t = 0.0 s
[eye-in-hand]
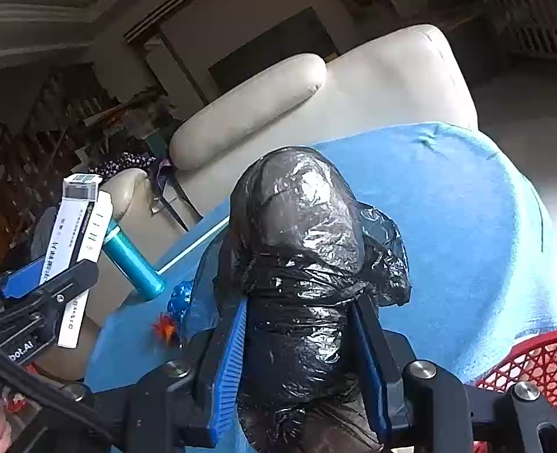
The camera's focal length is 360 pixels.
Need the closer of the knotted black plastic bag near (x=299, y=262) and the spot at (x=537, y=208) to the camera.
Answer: the knotted black plastic bag near (x=299, y=262)
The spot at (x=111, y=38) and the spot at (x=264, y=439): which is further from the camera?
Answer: the spot at (x=111, y=38)
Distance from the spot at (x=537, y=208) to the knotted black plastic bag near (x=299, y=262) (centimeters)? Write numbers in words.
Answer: forty-three centimetres
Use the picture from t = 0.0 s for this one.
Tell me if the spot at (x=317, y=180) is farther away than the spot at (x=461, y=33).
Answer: nope
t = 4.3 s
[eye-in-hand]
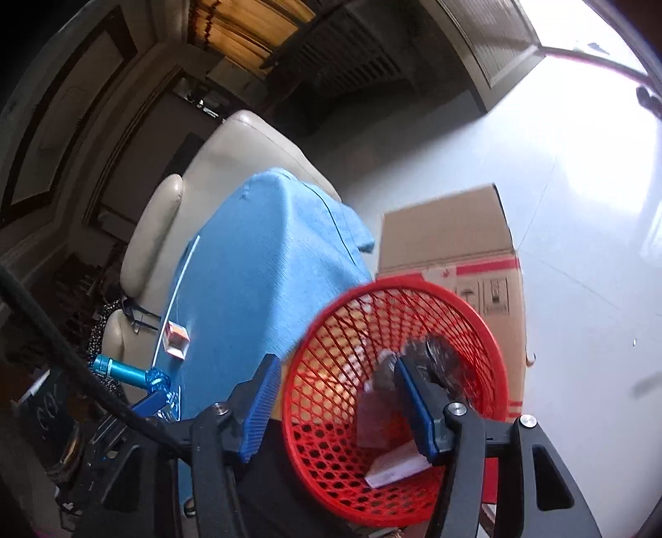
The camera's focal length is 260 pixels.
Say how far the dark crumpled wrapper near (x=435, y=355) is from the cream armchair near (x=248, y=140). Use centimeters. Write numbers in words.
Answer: ninety-four centimetres
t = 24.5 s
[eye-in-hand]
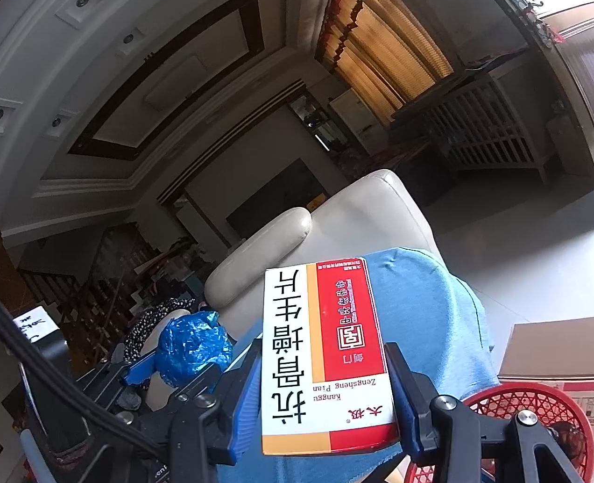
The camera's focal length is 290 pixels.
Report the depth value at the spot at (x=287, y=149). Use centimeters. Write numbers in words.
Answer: four hundred ninety-seven centimetres
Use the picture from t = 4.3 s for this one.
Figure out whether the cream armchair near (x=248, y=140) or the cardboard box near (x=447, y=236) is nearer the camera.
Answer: the cardboard box
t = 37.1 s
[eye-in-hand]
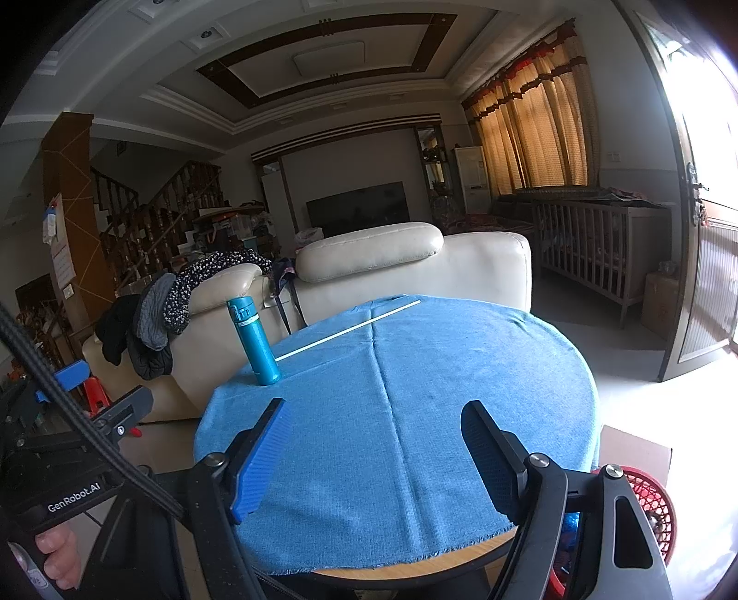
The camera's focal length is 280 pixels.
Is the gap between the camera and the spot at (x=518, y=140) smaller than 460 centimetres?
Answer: yep
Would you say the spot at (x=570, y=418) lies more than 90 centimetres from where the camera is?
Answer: nope
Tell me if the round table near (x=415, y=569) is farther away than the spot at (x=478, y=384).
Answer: nope
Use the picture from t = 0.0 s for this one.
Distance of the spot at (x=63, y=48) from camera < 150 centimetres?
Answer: nope
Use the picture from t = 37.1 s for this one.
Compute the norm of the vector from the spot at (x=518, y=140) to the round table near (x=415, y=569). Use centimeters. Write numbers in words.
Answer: four hundred twenty-eight centimetres
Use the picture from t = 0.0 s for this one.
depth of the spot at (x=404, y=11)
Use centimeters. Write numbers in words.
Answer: three hundred eighty-one centimetres
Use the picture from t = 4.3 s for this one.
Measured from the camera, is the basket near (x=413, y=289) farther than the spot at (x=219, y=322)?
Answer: nope
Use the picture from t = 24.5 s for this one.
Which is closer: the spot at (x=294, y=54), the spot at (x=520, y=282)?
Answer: the spot at (x=520, y=282)
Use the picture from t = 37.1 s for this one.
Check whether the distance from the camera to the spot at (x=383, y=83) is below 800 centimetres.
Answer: yep
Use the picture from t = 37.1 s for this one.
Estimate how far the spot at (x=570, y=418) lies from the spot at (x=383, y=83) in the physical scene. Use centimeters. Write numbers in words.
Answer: four hundred eighty centimetres
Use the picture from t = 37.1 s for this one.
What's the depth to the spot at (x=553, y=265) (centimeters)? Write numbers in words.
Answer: two hundred twenty-nine centimetres
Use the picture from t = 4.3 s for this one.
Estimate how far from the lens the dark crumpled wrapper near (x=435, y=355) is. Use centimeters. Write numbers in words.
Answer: twenty centimetres
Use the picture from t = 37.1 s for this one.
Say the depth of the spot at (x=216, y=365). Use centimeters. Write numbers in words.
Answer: one hundred fifteen centimetres
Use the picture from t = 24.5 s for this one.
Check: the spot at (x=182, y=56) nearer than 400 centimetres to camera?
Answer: yep
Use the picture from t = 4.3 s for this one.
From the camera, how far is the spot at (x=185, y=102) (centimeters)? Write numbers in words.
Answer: three hundred three centimetres
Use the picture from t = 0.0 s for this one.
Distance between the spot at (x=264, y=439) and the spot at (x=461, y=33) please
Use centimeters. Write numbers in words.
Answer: two hundred ninety-five centimetres
